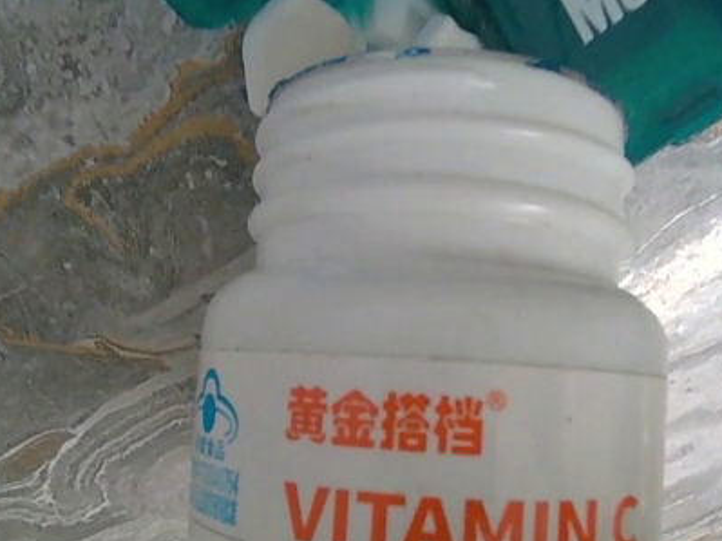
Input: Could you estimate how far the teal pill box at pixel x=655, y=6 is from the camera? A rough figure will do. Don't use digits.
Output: eighty-four millimetres
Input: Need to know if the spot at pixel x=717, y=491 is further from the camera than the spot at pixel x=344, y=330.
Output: yes
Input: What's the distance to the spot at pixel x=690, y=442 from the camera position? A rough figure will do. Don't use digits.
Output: one hundred twenty-six millimetres
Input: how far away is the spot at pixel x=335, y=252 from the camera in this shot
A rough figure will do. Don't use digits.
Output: fifty-six millimetres
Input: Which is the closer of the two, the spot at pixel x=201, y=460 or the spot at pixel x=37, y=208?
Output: the spot at pixel x=201, y=460
